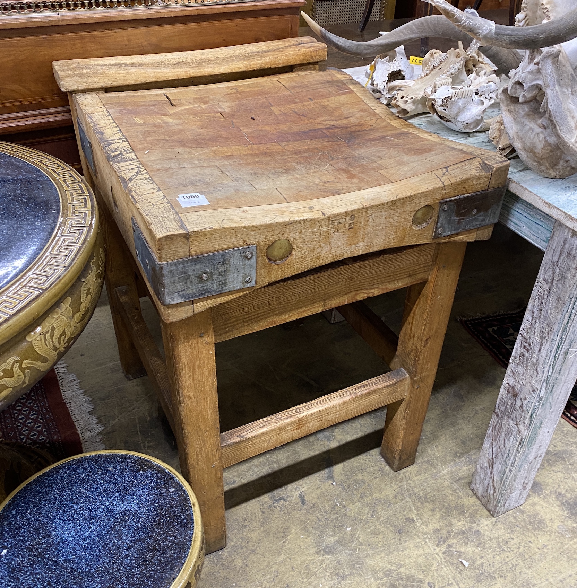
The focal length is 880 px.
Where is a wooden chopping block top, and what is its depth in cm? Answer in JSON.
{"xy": [273, 179], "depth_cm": 155.9}
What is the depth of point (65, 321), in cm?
147.4
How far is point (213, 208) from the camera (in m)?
1.454
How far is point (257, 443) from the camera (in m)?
1.794
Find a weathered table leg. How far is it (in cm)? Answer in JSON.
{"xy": [197, 415], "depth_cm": 167.5}
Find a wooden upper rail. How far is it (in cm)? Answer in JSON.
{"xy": [184, 65], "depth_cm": 193.3}
